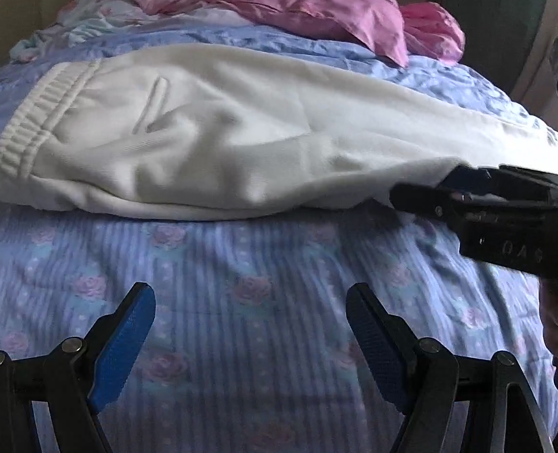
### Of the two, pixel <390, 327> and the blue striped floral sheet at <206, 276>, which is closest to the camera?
pixel <390, 327>

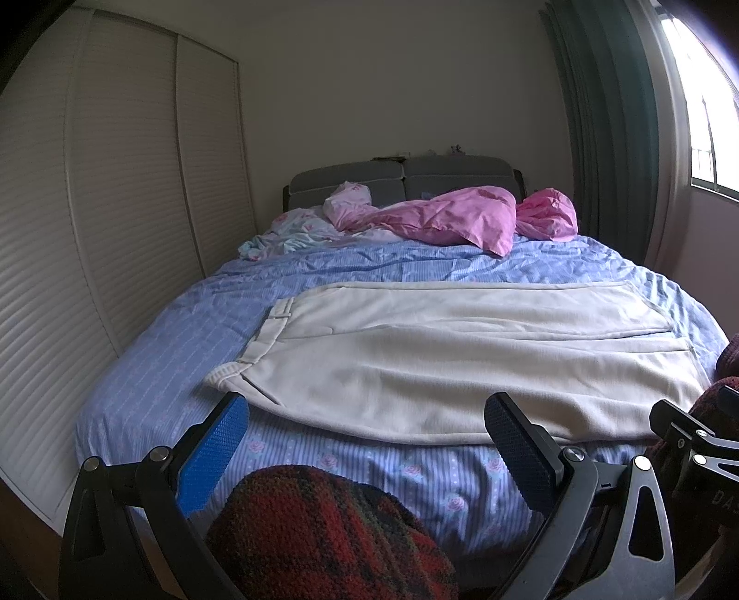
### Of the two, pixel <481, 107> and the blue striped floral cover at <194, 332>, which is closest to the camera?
the blue striped floral cover at <194, 332>

